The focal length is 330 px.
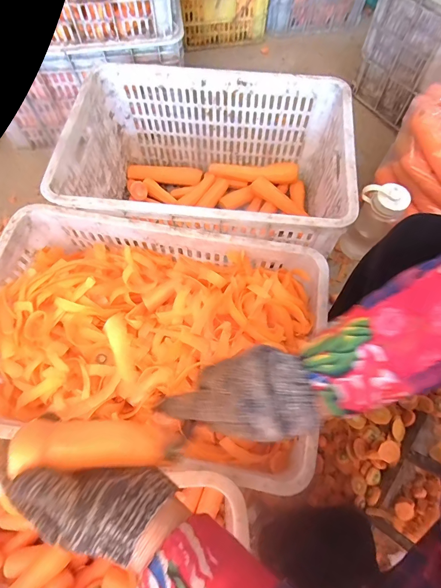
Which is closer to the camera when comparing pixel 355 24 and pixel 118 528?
pixel 118 528

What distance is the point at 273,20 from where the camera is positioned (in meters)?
1.148

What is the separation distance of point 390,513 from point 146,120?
955mm

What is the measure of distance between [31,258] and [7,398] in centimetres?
23.9

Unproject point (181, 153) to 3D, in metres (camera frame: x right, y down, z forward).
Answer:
(-0.101, -0.359, 0.857)

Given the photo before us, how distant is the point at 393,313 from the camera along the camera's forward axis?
0.874 feet

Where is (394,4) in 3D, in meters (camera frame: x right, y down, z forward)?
(0.421, -0.699, 0.808)

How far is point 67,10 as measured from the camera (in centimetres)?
67.0

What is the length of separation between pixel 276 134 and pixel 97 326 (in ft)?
1.893

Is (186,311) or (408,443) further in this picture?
(408,443)

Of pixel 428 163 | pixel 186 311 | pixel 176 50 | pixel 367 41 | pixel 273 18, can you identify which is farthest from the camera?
pixel 273 18

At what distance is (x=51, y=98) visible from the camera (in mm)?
834

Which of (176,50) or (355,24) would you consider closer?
(176,50)

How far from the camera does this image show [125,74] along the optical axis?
0.680 meters

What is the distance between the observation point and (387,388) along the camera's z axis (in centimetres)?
26.7

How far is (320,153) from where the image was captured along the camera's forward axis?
787 millimetres

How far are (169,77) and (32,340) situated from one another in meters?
0.564

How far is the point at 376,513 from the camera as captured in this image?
60.4 cm

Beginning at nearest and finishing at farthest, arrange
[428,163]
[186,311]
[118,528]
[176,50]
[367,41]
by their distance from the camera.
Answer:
[118,528]
[186,311]
[428,163]
[176,50]
[367,41]

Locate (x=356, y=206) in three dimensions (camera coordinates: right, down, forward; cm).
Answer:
(21.2, -13.6, 52.2)

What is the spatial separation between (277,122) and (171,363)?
1.885 ft

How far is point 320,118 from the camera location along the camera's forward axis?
28.07 inches

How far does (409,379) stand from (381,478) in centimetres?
48.3
